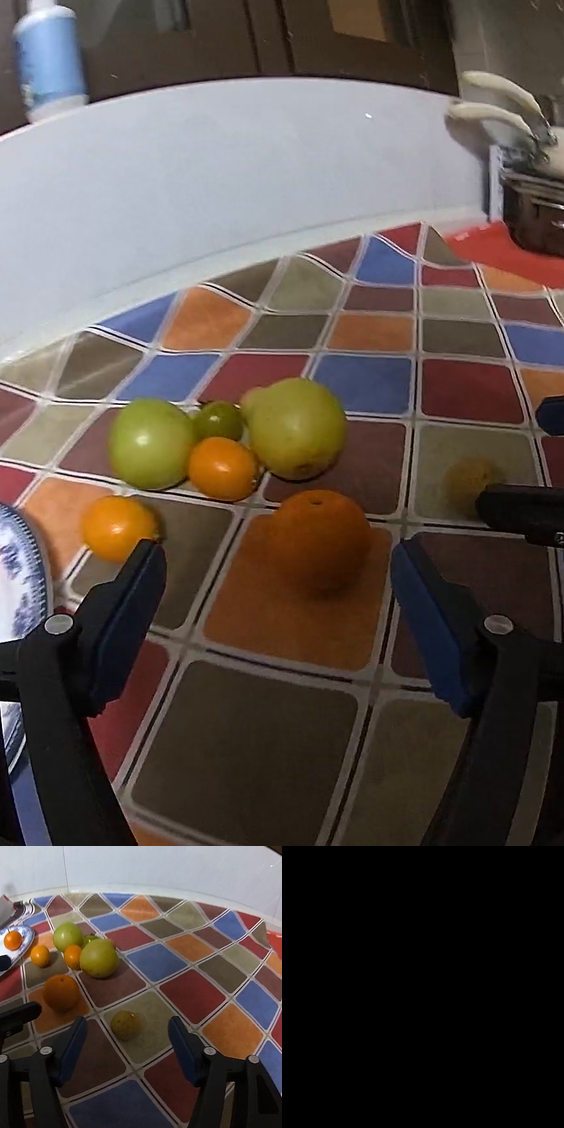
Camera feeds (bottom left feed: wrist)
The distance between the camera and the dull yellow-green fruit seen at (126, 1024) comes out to 14.1 cm.
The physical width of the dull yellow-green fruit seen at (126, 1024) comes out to 3.0 cm.
